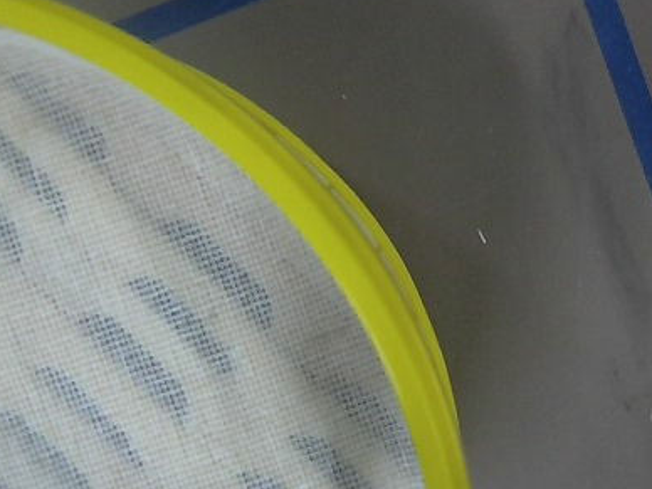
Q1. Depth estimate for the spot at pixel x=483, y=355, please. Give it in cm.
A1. roughly 25 centimeters

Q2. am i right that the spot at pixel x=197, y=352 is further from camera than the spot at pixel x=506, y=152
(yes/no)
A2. no

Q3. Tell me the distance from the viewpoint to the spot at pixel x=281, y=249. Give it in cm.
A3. roughly 16 centimeters

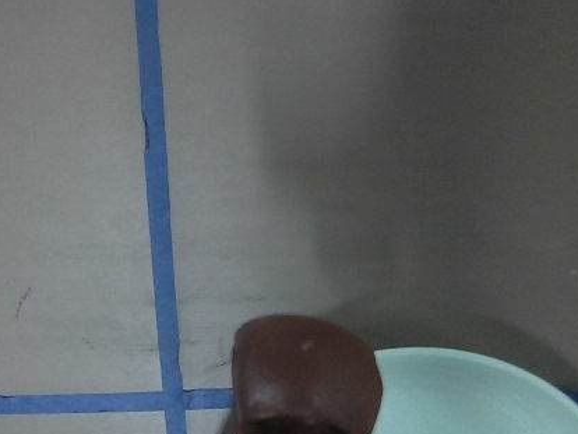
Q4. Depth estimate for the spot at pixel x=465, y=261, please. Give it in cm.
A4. roughly 30 centimeters

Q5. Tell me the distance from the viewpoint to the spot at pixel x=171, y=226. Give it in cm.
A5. roughly 29 centimeters

